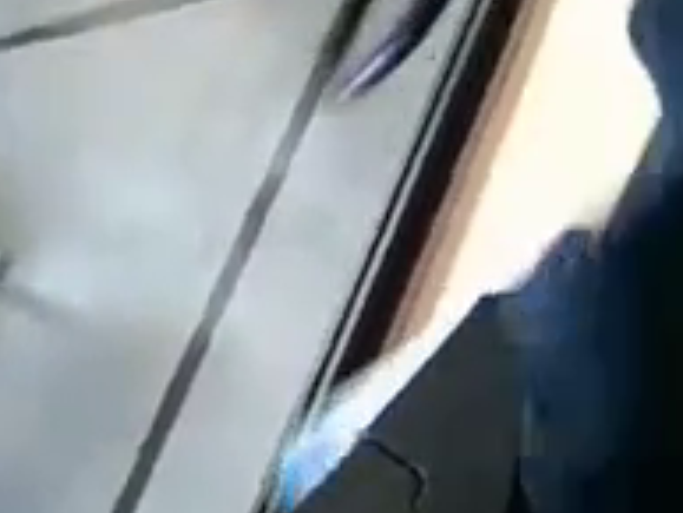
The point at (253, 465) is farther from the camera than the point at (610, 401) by 205.8 cm.
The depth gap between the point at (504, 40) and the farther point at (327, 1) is 214.9 cm.
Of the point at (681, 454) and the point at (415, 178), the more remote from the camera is the point at (415, 178).
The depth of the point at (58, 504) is 255.7 cm.
